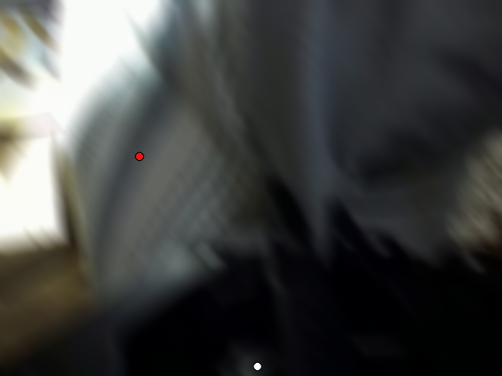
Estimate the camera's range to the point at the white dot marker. 95 mm
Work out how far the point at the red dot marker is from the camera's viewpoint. 179 mm
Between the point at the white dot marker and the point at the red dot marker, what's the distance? 100 mm
